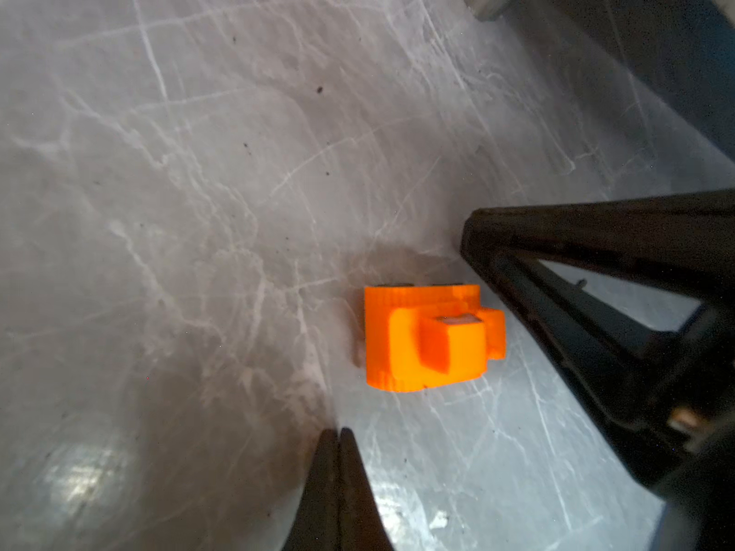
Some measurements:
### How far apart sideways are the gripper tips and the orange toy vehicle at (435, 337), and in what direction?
Right: 2.6 cm

